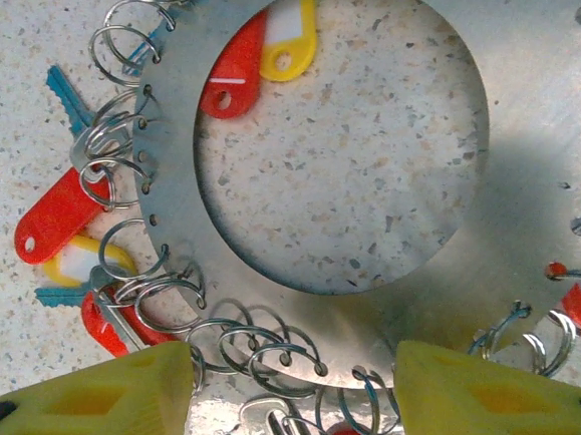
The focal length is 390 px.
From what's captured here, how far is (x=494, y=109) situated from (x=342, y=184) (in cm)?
4.4

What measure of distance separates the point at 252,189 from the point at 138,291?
0.188 feet

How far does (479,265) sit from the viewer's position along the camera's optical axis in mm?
98

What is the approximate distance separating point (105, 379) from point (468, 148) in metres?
0.101

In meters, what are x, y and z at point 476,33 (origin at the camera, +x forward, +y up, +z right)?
(0.097, 0.046, 0.046)

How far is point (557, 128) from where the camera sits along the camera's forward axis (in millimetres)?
89

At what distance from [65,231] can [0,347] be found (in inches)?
2.89

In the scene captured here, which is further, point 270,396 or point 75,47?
point 75,47

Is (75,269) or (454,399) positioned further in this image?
(75,269)

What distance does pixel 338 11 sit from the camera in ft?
0.379

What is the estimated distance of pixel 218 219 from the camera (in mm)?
132

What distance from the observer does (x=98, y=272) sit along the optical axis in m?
0.144

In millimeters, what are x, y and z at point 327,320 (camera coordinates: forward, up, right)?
(118, -31, 11)

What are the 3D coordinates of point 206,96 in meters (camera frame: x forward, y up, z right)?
(0.128, 0.040, -0.028)

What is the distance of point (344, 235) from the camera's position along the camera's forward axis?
0.386 feet

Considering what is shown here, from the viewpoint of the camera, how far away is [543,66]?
0.294 ft

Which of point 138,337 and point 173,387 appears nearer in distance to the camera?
point 173,387

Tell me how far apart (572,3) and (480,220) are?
51mm

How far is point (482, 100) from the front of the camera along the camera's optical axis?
0.103m

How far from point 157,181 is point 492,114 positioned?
0.105 meters

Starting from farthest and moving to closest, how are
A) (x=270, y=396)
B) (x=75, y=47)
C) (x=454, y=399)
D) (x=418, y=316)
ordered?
(x=75, y=47)
(x=270, y=396)
(x=418, y=316)
(x=454, y=399)

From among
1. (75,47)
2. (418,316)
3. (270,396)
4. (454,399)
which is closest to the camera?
(454,399)

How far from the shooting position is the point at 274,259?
0.412ft
